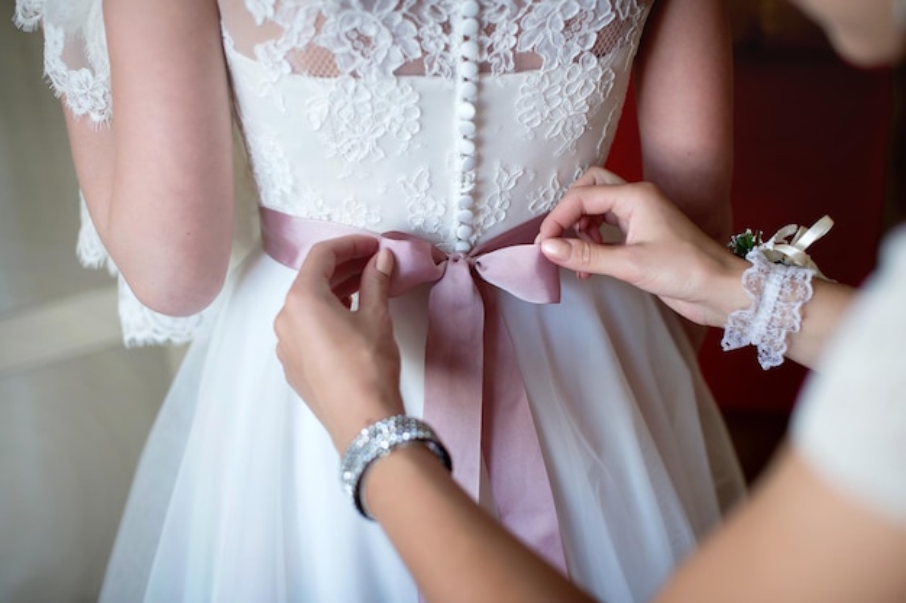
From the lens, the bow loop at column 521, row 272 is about 93.5 cm away.
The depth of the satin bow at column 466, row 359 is 94.5 cm.
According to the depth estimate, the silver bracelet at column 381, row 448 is 76.8 cm from the camera.
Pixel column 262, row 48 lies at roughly 85.2 cm from the camera.
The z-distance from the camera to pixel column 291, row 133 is 89.2 cm.
